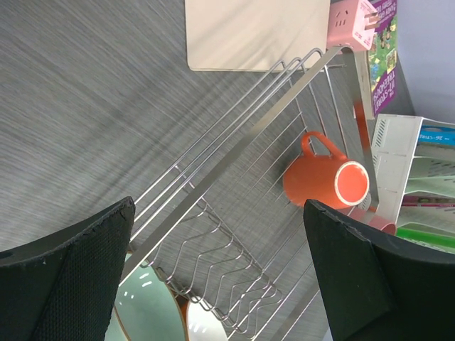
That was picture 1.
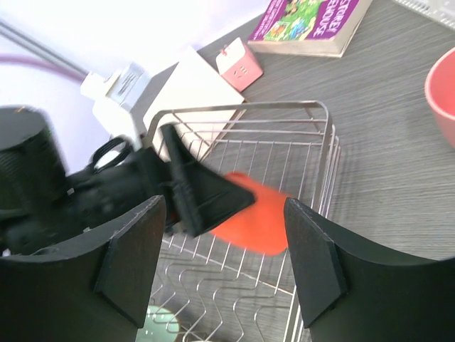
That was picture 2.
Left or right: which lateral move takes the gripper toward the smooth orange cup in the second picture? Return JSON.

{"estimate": "right"}

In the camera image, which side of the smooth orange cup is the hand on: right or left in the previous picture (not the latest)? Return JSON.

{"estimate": "left"}

